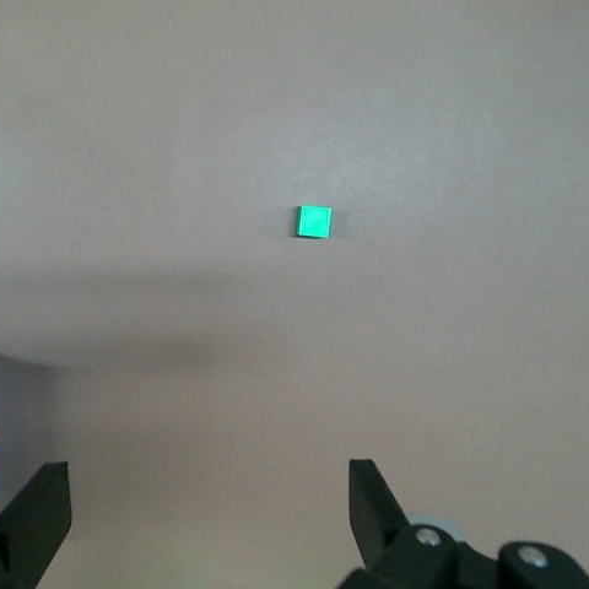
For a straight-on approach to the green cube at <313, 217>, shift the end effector 10.1 centimeters to the right and 10.6 centimeters up.
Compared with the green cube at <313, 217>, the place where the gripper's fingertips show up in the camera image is lower.
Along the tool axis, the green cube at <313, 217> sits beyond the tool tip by 41.8 centimeters.
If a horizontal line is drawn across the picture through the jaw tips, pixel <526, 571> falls below it.
